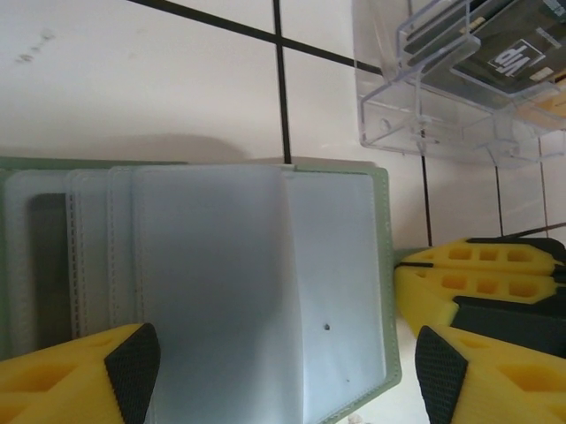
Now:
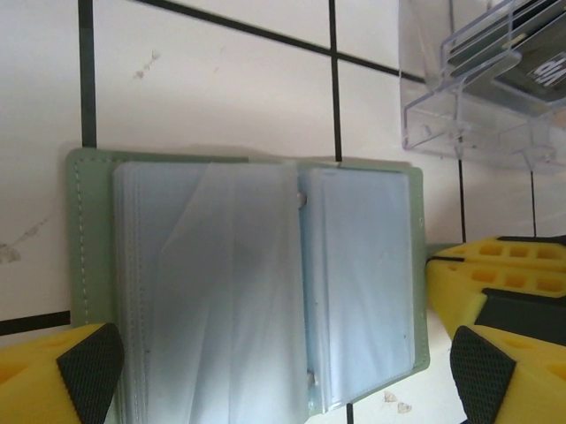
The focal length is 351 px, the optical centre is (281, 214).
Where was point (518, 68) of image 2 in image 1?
[478, 56]
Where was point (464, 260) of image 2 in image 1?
[433, 265]
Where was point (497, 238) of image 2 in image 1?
[466, 241]
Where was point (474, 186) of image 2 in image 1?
[440, 185]
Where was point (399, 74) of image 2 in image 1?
[354, 64]
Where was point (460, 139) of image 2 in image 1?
[422, 133]
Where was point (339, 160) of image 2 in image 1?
[289, 161]
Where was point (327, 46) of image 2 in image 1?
[270, 31]
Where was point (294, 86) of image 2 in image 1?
[232, 75]
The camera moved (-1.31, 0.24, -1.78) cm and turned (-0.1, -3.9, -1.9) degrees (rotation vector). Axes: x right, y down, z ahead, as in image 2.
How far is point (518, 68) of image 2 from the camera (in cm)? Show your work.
Match in image 1: (478, 56)
Lens distortion: small
Without the rotation = (478, 56) rotated by (0.1, 3.9, 1.9) degrees = (516, 56)
Parallax in y = 56 - 68 = -12 px
Pixels from centre = 56 - 214 = -158 px
Depth = (focal length * move down - pixels from centre * move ahead) / parallax = (351 * 0.24 - (-158) * (-1.78)) / (-12) = (84.24 - 281.24) / (-12) = -197 / (-12) = 16.4 cm
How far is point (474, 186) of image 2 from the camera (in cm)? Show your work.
Match in image 1: (440, 185)
Lens distortion: small
Without the rotation = (440, 185) rotated by (0.1, 3.9, 1.9) degrees = (471, 189)
Parallax in x = 471 - 474 = -3 px, too small to triangulate
Depth ~ 21.9 cm
